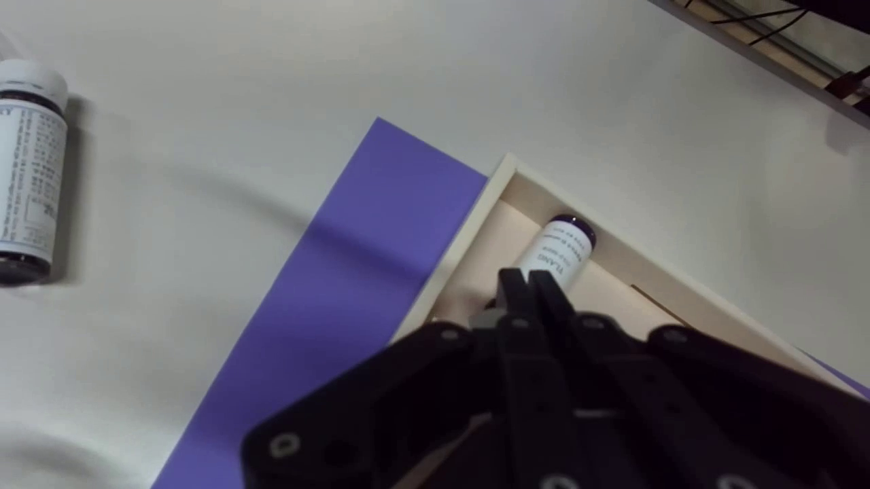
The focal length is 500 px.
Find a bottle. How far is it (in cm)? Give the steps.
Position in the image: (35, 94)
Edge pixels: (33, 62), (33, 282)
Size in the image = 282 - 62 = 220 px
True size ≈ 7.9 cm
Distance from the camera = focal length · true size / size in the image = 500 · 7.9 / 220 = 18.0 cm
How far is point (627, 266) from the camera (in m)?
0.237
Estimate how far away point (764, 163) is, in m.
0.328
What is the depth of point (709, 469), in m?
0.072
